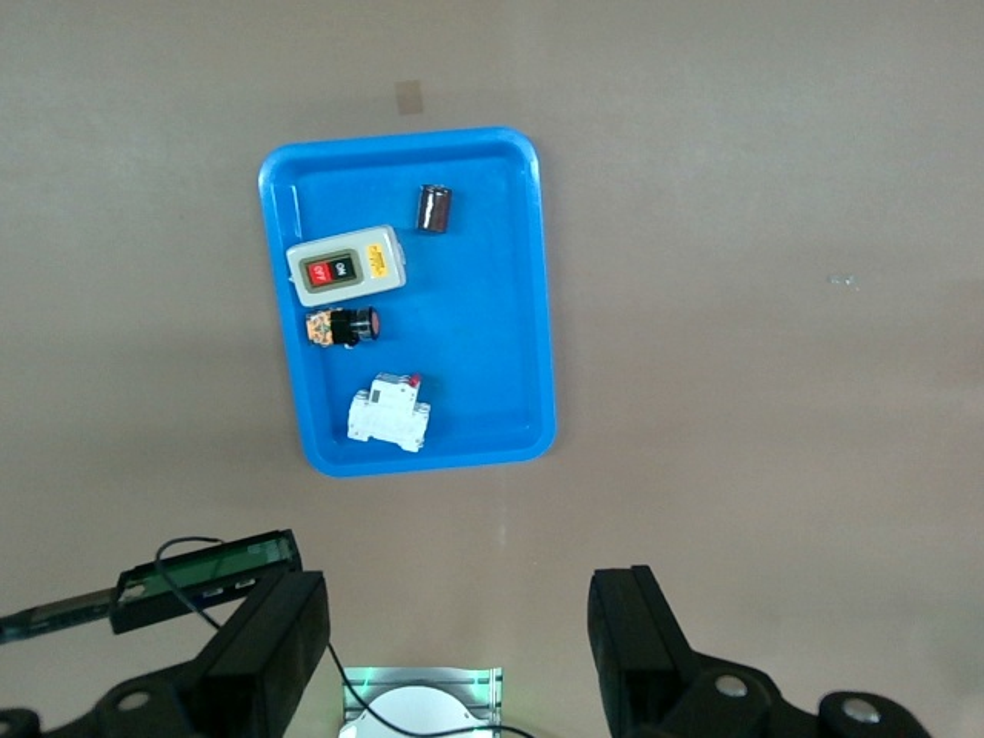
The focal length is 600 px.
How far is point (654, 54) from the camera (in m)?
0.561
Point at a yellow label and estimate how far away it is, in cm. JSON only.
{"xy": [377, 262], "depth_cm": 55.3}
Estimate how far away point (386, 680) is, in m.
0.724
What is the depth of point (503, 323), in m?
0.620
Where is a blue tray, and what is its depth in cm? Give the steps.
Position in the image: (466, 323)
Edge pixels: (395, 135), (423, 469)
Apparent size = sqrt((423 - 395)^2 + (469 - 135)^2) = 335 px
Actual size: about 33.1 cm
Distance from the camera = focal length * actual size / apparent size = 600 * 33.1 / 335 = 59.3 cm
